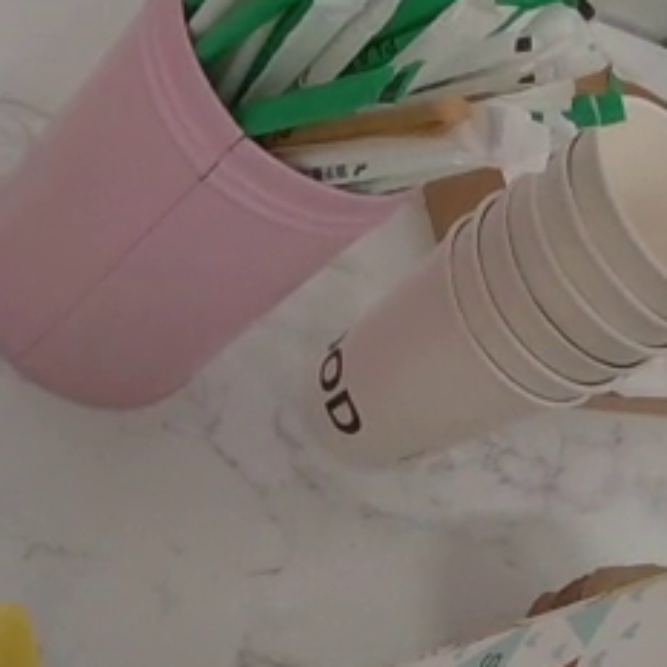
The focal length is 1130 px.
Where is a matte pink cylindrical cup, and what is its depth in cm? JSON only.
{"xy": [148, 231], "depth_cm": 34.7}
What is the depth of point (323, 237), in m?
0.348
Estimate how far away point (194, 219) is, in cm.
33.8
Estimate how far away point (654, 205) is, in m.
0.393
